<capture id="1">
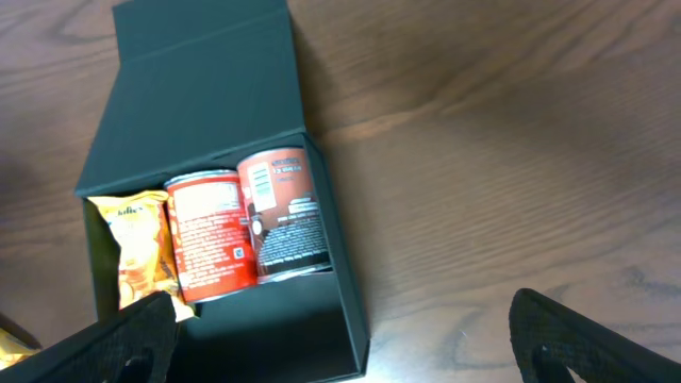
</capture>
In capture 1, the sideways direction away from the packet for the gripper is right.
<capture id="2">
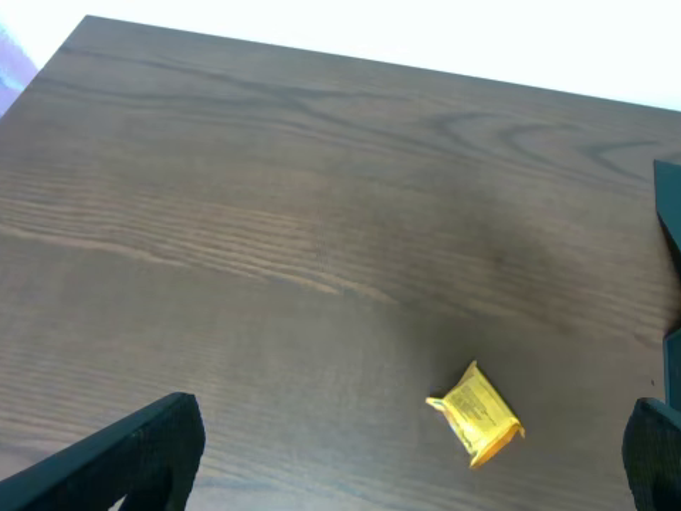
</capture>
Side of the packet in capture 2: right.
